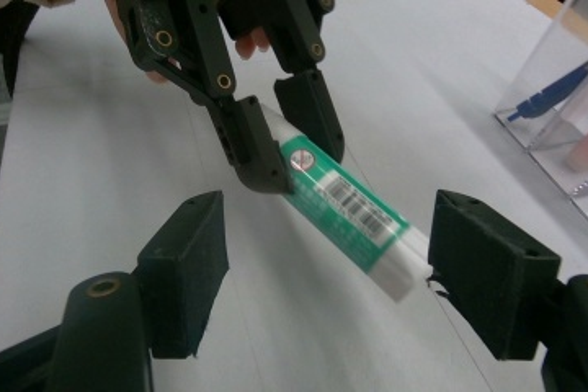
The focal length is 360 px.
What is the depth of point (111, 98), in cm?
23.9
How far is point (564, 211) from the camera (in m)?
0.216
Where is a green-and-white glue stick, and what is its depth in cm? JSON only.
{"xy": [361, 224], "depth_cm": 12.4}
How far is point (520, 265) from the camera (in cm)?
6.7
